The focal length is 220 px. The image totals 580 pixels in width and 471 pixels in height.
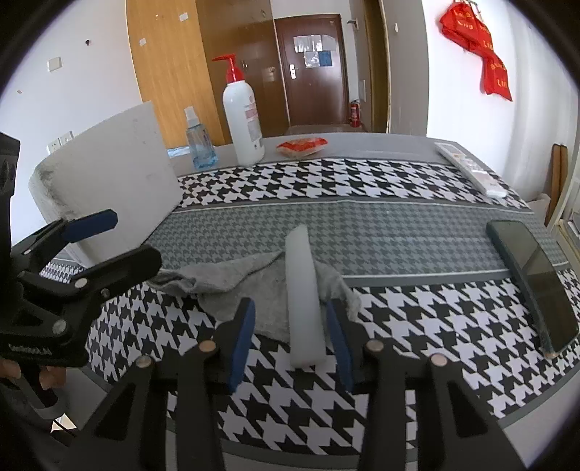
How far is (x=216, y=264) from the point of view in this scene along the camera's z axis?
168 millimetres

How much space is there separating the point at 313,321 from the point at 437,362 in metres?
0.075

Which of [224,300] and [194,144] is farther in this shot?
[194,144]

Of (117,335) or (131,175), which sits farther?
(131,175)

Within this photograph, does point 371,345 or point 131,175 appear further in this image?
point 131,175

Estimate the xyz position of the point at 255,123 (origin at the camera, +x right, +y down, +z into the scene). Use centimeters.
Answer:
(-5.7, -20.0, 31.9)

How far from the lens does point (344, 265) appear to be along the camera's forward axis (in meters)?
0.172

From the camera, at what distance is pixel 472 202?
212 millimetres

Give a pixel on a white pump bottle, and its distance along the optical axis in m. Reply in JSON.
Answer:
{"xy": [243, 120], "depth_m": 0.295}

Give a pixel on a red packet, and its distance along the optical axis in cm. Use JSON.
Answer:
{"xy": [301, 145], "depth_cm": 33.2}

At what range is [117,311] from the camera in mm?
163

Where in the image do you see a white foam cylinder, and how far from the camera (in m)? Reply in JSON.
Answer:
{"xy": [303, 290], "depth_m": 0.139}

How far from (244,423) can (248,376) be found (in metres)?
0.032

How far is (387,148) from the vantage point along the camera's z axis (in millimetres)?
352

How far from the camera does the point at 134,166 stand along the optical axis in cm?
20.2

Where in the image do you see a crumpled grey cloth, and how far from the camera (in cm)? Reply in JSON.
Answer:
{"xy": [236, 279], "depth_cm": 15.9}

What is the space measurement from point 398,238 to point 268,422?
0.582 ft

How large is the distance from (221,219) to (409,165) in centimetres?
28.3

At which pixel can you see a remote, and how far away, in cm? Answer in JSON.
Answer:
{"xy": [471, 170], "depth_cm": 24.0}

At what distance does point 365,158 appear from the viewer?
32.2cm

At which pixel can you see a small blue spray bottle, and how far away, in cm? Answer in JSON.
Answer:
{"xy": [197, 139], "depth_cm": 35.0}

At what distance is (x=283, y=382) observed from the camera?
0.373 feet

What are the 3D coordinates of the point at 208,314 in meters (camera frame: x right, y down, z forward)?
(-0.062, 0.051, 0.155)
